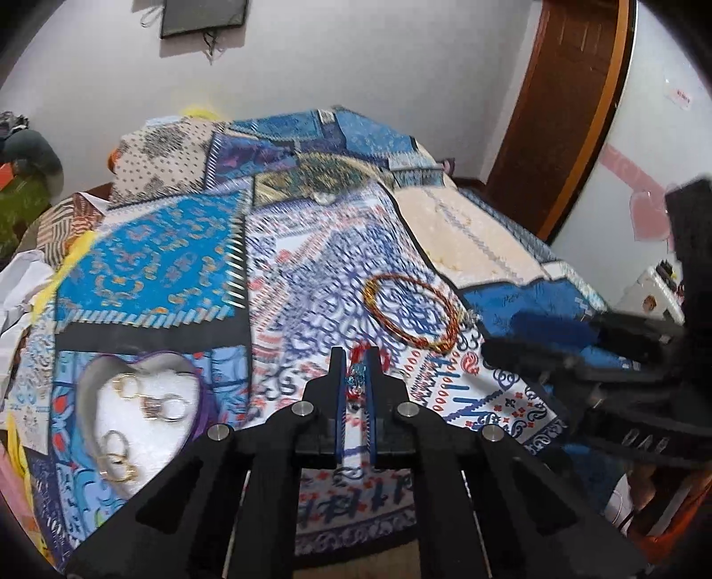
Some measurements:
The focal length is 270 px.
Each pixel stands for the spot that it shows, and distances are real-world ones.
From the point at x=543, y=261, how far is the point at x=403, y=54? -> I'd say 150.6 centimeters.
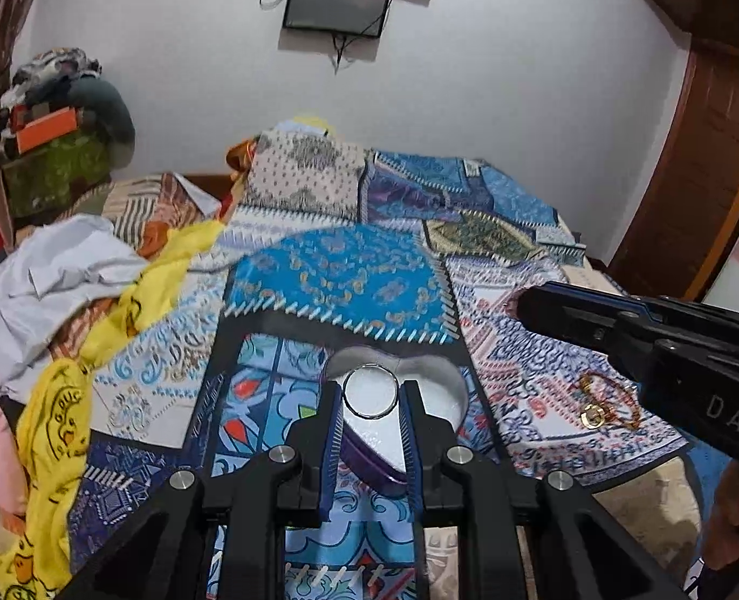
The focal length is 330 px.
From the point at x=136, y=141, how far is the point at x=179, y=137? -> I'd say 24.7 centimeters.
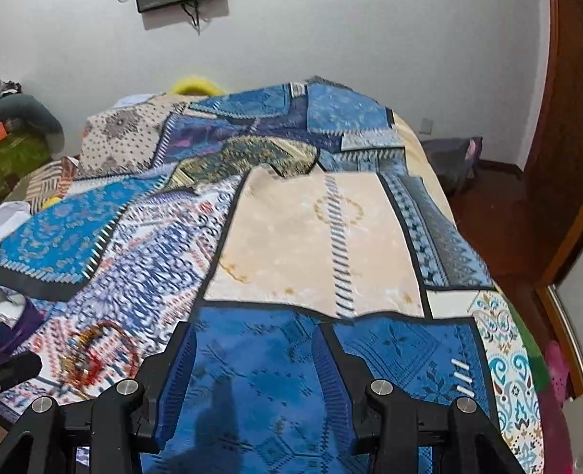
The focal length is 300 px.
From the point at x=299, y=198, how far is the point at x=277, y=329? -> I'd say 18.4 centimeters.
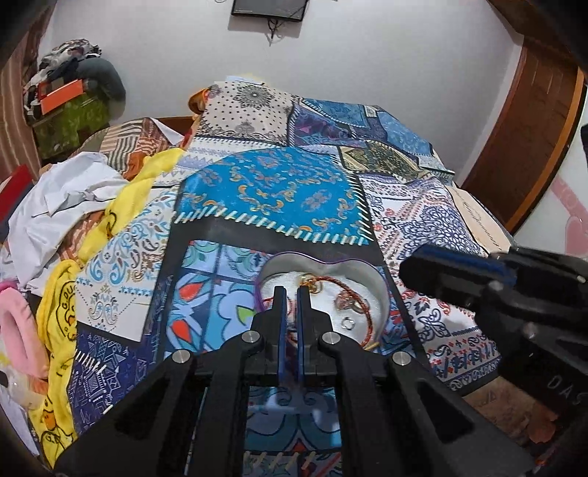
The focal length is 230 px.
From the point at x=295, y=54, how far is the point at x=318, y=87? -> I'd say 27.6 centimeters.
